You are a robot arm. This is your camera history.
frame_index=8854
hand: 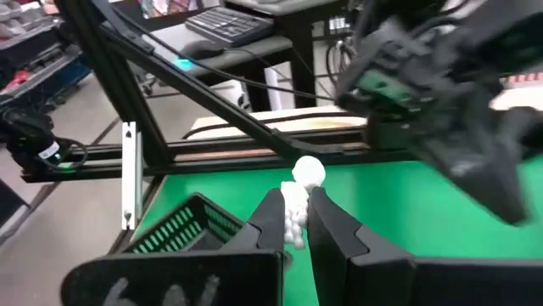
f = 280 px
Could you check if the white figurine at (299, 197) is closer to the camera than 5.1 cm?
No.
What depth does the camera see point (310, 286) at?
Approximately 27.9 cm.
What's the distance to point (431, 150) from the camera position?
Close to 20.0 cm.
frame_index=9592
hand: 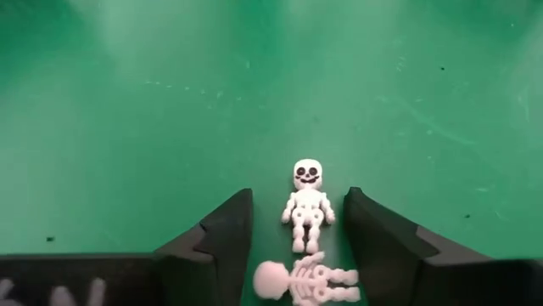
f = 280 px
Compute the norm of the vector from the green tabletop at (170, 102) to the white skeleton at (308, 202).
It comes to 7.9 cm.
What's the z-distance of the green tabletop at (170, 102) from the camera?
Around 13.0 cm.
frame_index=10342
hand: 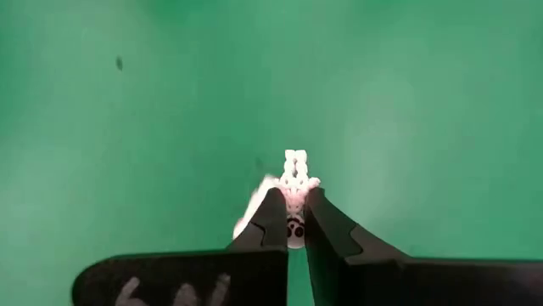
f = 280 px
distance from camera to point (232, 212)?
Maybe 14.8 cm.
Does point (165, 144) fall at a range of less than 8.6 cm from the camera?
No.
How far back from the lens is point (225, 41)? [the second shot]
Close to 14.8 cm.
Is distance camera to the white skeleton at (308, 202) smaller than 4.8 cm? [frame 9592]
No.
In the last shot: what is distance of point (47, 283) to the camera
Estimated at 14.9 cm.
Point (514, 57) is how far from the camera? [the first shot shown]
I'd estimate 18.8 cm.
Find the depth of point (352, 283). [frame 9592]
Somewhere near 9.4 cm.
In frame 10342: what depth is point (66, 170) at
Around 15.9 cm.
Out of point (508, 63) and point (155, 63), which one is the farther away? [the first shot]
My answer is point (155, 63).
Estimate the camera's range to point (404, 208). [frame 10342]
Point (404, 208) sits about 14.4 cm away.
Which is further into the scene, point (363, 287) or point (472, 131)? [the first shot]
Point (472, 131) is farther.
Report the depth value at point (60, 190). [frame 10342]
15.7 cm, roughly.
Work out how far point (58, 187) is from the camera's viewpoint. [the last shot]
I'd say 15.7 cm.
